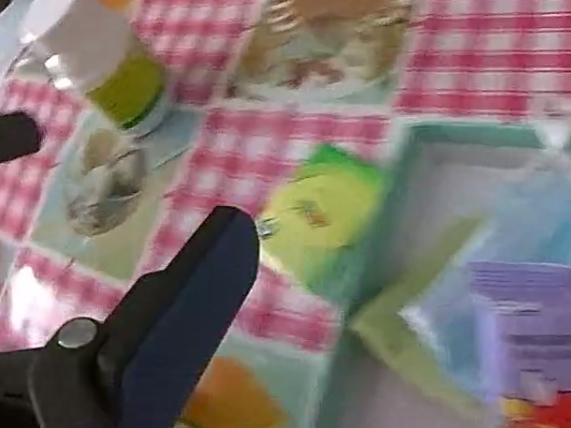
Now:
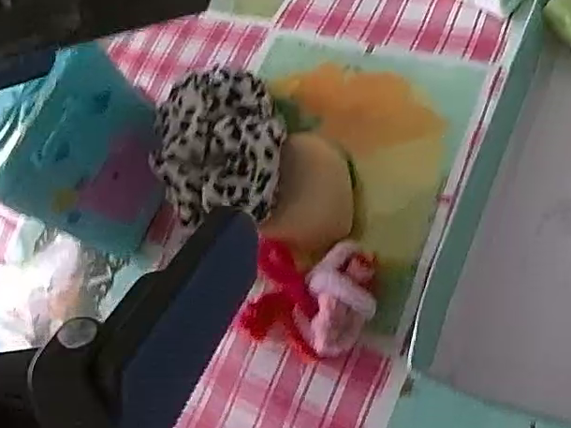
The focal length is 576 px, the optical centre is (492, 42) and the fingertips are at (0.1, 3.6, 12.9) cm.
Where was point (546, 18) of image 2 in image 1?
[352, 333]
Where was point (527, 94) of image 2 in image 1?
[348, 397]
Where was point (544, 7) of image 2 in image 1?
[350, 321]
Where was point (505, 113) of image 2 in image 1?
[326, 420]
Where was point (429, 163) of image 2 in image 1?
out of view
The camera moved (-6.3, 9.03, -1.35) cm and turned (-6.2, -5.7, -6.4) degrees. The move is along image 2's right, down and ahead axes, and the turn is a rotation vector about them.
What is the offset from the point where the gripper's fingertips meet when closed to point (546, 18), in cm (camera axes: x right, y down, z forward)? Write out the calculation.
Match in image 1: (352, 333)
Lens distortion: too large to triangulate
Estimated depth ~ 21.9 cm
Right of the camera = (x - centre x) * depth / focal length = (546 - 492) * 21.9 / 576 = 2.1 cm
Down from the camera = (y - centre y) * depth / focal length = (18 - 42) * 21.9 / 576 = -0.9 cm
From the fingertips = (right, down, depth) - fingertips = (2.1, -0.9, 21.9) - (0.1, 3.6, 12.9) = (2.0, -4.5, 9.0) cm
Between the fingers? no
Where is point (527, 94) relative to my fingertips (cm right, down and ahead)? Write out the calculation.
Match in image 1: (348, 397)
Lens distortion: too large to triangulate
Estimated depth ~ 20.9 cm
Right of the camera = (x - centre x) * depth / focal length = (527 - 492) * 20.9 / 576 = 1.3 cm
Down from the camera = (y - centre y) * depth / focal length = (94 - 42) * 20.9 / 576 = 1.9 cm
From the fingertips = (right, down, depth) - fingertips = (1.3, 1.9, 20.9) - (0.1, 3.6, 12.9) = (1.2, -1.7, 8.0) cm
Between the fingers? no
